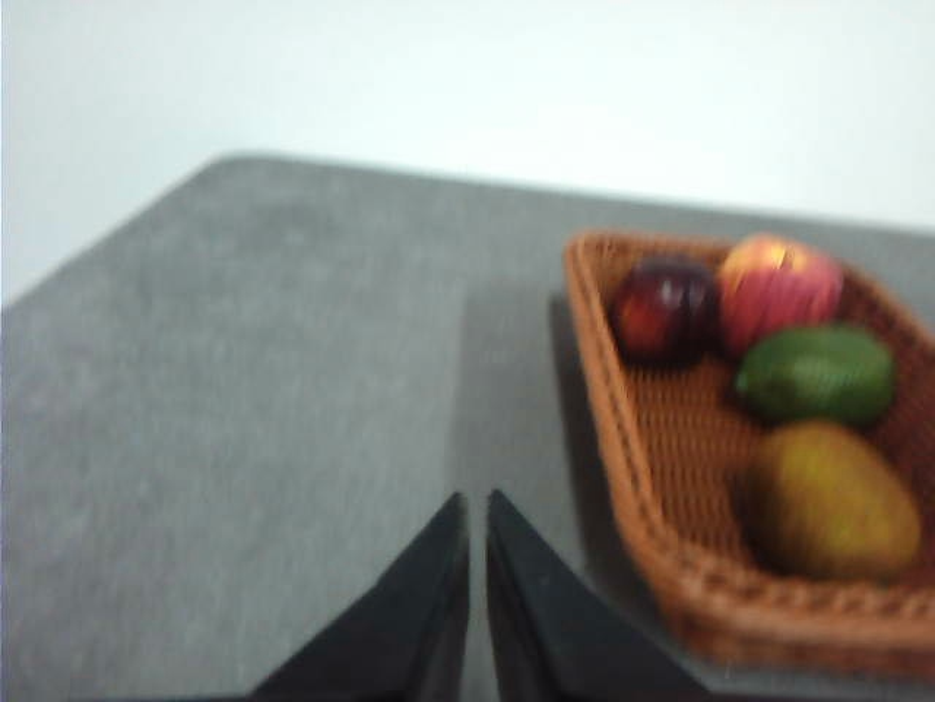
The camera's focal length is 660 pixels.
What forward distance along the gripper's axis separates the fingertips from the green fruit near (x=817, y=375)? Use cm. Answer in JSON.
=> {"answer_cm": 19.6}
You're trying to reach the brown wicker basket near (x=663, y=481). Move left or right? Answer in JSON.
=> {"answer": "right"}
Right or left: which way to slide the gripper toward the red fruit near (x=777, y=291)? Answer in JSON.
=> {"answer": "right"}
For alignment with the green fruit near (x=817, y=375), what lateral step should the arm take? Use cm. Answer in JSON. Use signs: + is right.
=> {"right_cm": 16.4}
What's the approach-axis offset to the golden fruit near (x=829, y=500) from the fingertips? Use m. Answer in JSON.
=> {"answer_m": 0.105}
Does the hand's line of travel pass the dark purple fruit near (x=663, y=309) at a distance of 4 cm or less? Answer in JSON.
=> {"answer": false}
